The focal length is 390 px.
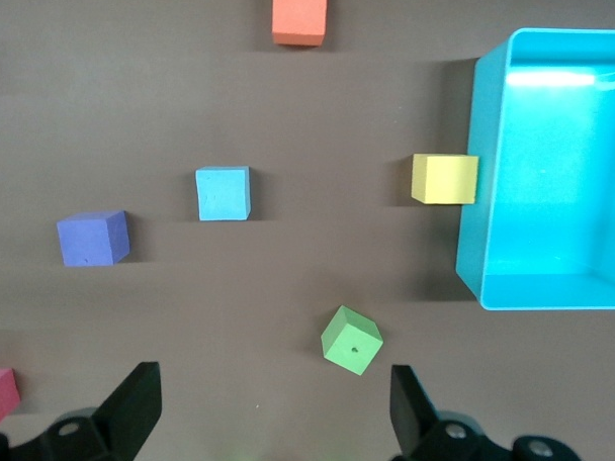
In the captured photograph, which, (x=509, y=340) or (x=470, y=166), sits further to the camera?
(x=509, y=340)

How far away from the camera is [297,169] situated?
0.536m

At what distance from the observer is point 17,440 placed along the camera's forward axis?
622mm

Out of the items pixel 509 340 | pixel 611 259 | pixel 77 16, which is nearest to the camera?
pixel 77 16

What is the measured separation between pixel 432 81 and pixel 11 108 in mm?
552

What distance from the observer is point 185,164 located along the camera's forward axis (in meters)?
0.529

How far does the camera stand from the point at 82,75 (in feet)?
1.631

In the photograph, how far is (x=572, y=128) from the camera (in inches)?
21.04

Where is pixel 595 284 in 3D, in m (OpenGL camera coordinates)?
(0.404, -0.076, -0.546)

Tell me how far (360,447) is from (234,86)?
59.7 centimetres

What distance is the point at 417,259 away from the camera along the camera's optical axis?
0.573 m

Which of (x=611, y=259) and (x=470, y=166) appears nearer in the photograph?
(x=470, y=166)

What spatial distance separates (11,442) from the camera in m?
0.623

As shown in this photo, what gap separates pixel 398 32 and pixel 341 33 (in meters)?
0.073

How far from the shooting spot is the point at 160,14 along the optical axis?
1.585 ft

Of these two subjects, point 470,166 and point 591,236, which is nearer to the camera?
point 470,166

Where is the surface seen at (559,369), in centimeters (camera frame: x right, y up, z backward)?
(40.7, -22.4, -62.6)

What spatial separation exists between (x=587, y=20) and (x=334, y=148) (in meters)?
0.363

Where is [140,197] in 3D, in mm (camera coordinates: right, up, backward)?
(-231, 45, -537)

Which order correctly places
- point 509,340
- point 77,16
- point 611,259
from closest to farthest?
point 77,16, point 611,259, point 509,340

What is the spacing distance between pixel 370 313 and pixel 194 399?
0.310 meters

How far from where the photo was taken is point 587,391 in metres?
0.638

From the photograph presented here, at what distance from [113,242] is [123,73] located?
21.8cm
